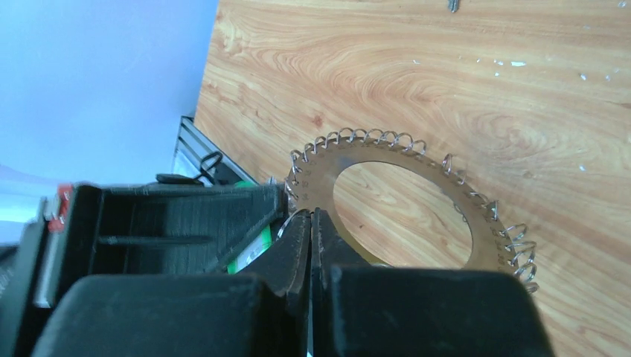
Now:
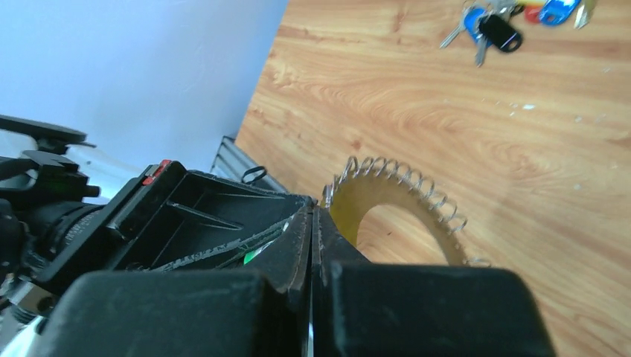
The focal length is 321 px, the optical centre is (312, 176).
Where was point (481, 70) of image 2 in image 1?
[457, 17]
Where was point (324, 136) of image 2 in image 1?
[283, 112]
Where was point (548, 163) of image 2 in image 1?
[544, 138]
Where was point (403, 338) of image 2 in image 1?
on the gripper
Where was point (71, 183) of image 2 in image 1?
moved
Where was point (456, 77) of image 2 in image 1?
[426, 30]
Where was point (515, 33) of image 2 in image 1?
out of view
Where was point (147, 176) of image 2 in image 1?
moved
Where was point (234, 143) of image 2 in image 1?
[193, 124]
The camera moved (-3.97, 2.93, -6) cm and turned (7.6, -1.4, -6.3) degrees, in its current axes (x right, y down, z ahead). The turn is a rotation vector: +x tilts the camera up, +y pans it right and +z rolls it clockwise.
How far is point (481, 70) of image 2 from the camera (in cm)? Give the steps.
Same point in image 1: (457, 17)
Lens distortion: small
With the camera's turn undone = (457, 17) rotated by (-7.6, 1.4, 6.3) degrees = (473, 82)
Shift in y = 82 - 70 = 12 px
Pixels from centre = 82 - 176 = -94 px
Depth = (focal length · move down - pixels from centre · move ahead) / shift = (321 · 2.93 - (-94) · (-6)) / 12 = (940.53 - 564) / 12 = 376.53 / 12 = 31.4 cm
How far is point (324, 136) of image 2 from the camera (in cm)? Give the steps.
Same point in image 1: (283, 112)
Lens distortion: small
With the camera's turn undone = (283, 112) rotated by (-7.6, 1.4, 6.3) degrees = (296, 153)
Shift in x = 296 - 324 = -28 px
Pixels from centre = 296 - 312 = -16 px
Depth = (focal length · move right - pixels from centre · move ahead) / shift = (321 · (-3.97) - (-16) · (-6)) / (-28) = (-1274.37 - 96) / (-28) = -1370.37 / (-28) = 48.9 cm
